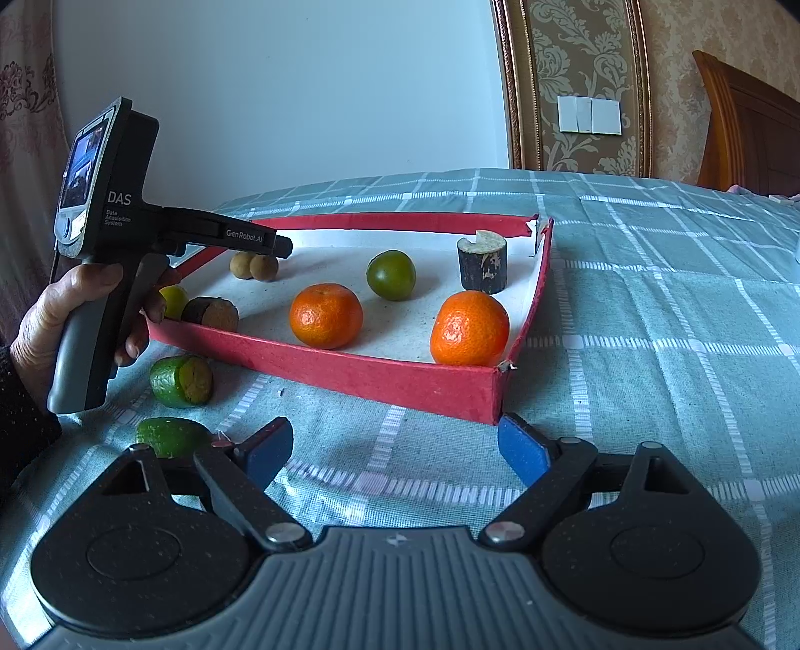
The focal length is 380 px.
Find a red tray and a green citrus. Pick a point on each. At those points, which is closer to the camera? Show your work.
Red tray: at (400, 380), depth ≈ 16.6 cm
Green citrus: at (391, 275), depth ≈ 25.2 cm
Comparison: 16.6 < 25.2
Closer to the camera: red tray
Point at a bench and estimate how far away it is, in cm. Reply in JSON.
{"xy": [650, 310], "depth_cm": 21.5}
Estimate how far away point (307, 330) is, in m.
0.215
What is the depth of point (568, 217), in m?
0.371
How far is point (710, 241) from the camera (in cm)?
29.6
